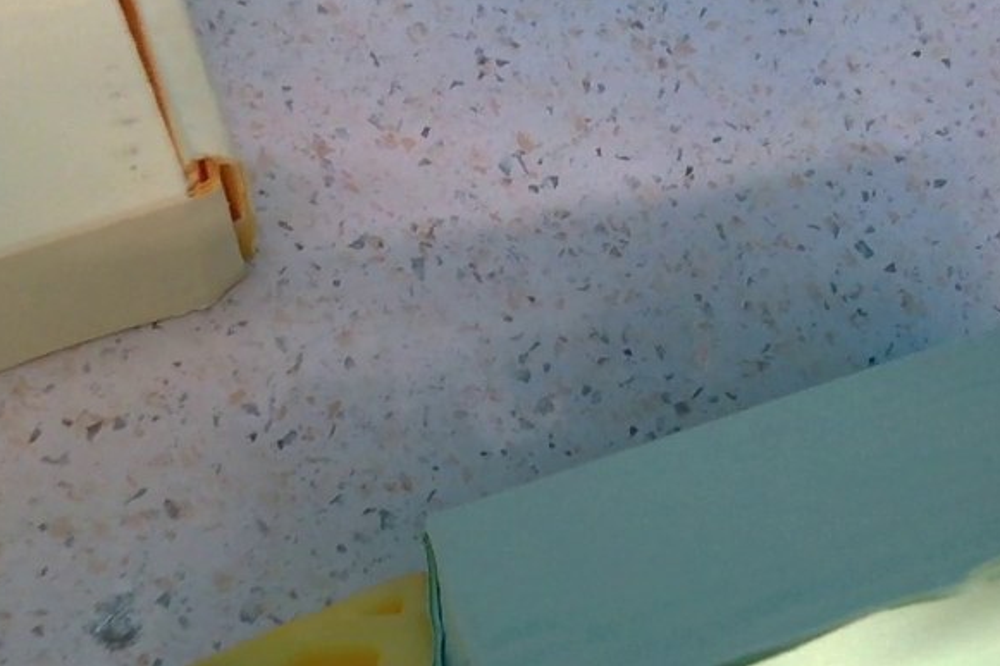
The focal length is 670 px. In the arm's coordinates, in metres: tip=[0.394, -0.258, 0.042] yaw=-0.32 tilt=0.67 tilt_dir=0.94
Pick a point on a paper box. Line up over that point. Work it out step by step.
Paper box: at (78, 193)
Spot straight below the gripper: (432, 577)
Error right in the picture ~ -0.050 m
Error up in the picture ~ 0.051 m
Picture right, in the arm's axes = (cos(yaw), sin(yaw)) = (cos(-0.32), sin(-0.32)) = (0.949, -0.315)
Picture up, in the arm's axes = (-sin(yaw), cos(yaw)) = (0.315, 0.949)
Move = error right * picture right + error up * picture up = -0.050 * (0.949, -0.315) + 0.051 * (0.315, 0.949) = (-0.031, 0.064) m
Goal = tip + move = (0.394, -0.258) + (-0.031, 0.064) = (0.363, -0.194) m
Length of the move = sqrt((-0.031)**2 + 0.064**2) = 0.071 m
Lined up to begin with (within 0.02 m)? 0.071 >= 0.02, so no
